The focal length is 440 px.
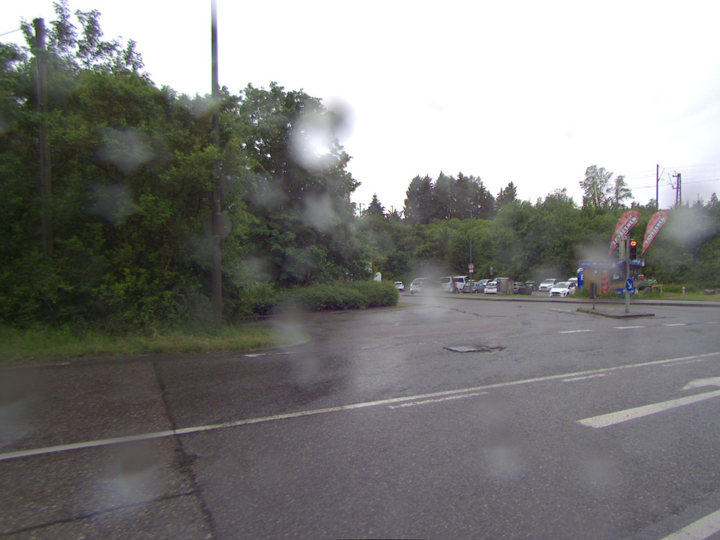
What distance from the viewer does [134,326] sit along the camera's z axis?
354 inches

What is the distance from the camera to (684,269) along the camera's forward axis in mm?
47649

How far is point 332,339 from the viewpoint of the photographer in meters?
10.3

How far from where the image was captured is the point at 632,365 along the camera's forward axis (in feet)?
24.0

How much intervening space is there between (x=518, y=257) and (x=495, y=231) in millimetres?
7017

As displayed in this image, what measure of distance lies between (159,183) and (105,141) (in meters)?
1.65

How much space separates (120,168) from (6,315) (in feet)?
11.1

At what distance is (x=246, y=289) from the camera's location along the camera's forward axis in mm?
10905

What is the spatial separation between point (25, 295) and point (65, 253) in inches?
56.8

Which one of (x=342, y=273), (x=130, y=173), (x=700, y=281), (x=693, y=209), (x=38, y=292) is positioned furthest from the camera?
(x=693, y=209)

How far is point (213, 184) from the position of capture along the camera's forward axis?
9.35 metres

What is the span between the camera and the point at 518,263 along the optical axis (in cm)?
6004

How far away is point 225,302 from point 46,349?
370 centimetres

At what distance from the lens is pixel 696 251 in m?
48.2

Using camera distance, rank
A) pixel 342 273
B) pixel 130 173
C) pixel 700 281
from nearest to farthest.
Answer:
pixel 130 173, pixel 342 273, pixel 700 281

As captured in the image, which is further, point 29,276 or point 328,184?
point 328,184

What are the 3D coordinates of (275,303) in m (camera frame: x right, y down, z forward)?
(-4.21, 1.61, 22.29)

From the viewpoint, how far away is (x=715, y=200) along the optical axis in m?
55.0

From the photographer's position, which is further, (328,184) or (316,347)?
(328,184)

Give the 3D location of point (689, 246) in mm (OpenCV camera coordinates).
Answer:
(37687, -2605, 48927)

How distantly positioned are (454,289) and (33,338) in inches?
1670

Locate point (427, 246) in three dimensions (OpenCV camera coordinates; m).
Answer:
(11.40, -3.82, 74.51)

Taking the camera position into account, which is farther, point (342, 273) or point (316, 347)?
point (342, 273)
